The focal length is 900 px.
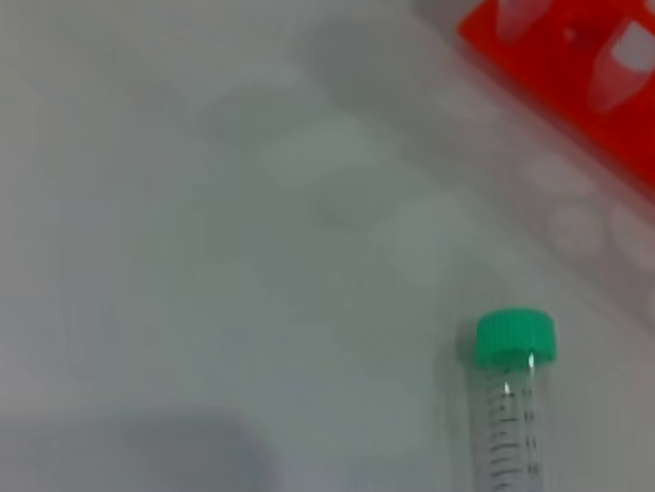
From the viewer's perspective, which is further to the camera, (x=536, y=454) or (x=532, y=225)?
(x=532, y=225)

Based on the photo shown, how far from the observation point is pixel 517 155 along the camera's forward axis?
276mm

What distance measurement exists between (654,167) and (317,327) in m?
0.114

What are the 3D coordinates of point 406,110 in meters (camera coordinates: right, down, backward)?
(0.024, -0.041, -0.277)

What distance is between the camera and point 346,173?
26.4cm

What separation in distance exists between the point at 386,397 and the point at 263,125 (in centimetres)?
8.8

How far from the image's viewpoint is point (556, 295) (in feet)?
0.845

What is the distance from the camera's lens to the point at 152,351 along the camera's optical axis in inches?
9.16

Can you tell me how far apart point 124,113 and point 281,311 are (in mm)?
74

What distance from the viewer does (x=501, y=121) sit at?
281 millimetres

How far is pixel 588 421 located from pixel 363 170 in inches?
3.71

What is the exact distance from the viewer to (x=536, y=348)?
0.751ft

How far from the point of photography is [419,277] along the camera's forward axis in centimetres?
25.4

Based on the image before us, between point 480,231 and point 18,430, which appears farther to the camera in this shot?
point 480,231

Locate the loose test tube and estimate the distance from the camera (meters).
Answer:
[514, 480], 0.219 meters

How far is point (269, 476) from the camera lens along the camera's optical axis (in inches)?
8.81

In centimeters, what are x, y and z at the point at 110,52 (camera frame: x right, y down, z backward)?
(-6.4, -5.7, -26.9)
